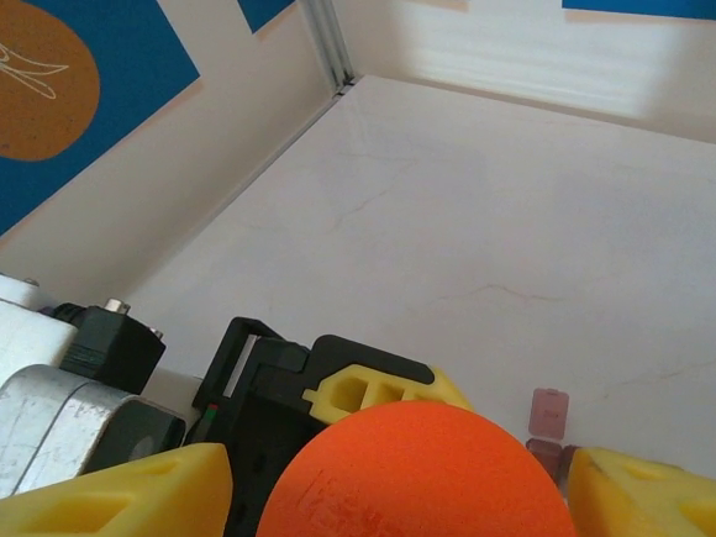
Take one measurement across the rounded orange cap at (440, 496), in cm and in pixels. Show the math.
Real size ≈ 4.4 cm
Edges: (270, 496), (561, 496)
Size in pixels = 561 - 270 = 291 px
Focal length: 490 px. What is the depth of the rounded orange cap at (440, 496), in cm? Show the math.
Depth = focal length · real size / size in pixels = 490 · 4.4 / 291 = 7.4 cm
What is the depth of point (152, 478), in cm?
7.6
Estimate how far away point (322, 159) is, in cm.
70.9
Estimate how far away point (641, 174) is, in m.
0.56
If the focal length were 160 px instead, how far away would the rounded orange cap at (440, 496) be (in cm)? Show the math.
Depth = focal length · real size / size in pixels = 160 · 4.4 / 291 = 2.4 cm
